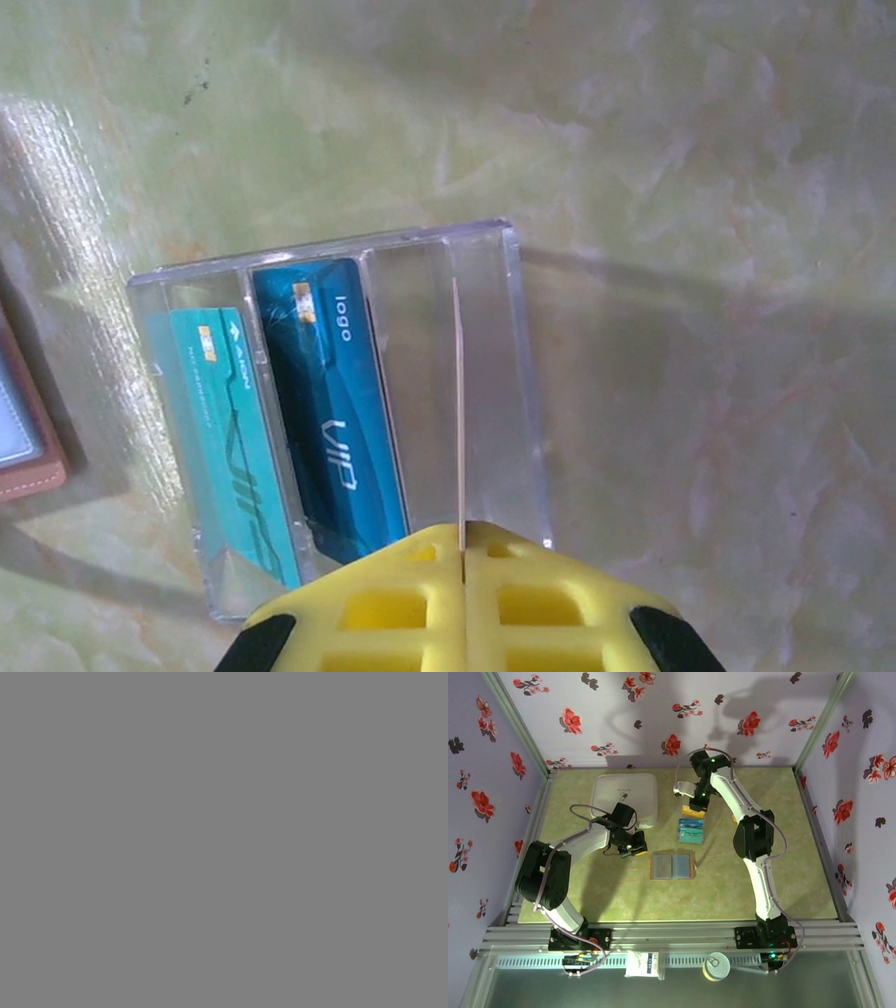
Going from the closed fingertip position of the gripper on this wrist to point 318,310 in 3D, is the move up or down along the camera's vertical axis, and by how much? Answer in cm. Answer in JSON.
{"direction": "up", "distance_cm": 4.3}

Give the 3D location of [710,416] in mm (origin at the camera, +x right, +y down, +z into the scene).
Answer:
(93, 29, 195)

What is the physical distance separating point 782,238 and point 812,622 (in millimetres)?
150

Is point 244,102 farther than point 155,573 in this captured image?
No

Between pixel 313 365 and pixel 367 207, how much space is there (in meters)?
0.060

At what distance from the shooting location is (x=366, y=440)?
14.2 centimetres

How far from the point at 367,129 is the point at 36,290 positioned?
0.420 ft

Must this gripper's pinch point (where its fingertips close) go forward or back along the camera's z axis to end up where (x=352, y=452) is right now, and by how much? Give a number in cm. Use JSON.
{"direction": "forward", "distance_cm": 5.5}

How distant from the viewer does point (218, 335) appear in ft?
0.505

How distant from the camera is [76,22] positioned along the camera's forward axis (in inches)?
6.74

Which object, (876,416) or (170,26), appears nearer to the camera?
(170,26)

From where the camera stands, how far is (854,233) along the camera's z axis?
183 millimetres

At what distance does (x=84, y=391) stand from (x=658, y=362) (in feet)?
0.671

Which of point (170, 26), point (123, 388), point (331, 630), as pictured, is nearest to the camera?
point (331, 630)

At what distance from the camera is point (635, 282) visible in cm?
18.6

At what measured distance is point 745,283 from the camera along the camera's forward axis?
186 mm

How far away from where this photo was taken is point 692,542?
204 millimetres

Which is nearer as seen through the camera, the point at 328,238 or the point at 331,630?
the point at 331,630

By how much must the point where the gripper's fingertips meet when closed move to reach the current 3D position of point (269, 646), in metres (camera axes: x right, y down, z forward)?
(-0.021, -0.004, -0.036)

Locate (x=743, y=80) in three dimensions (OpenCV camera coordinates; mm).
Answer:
(94, -83, 174)

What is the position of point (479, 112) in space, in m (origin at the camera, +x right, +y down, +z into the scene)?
(0.009, -0.073, 0.176)

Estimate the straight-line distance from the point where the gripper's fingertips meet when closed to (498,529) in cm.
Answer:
1.1

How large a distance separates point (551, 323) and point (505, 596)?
128mm

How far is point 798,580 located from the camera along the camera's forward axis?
20.7cm

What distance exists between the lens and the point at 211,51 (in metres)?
0.173

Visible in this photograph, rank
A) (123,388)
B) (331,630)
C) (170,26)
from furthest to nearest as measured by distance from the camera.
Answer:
(123,388) > (170,26) > (331,630)

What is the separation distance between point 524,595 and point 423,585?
13 mm
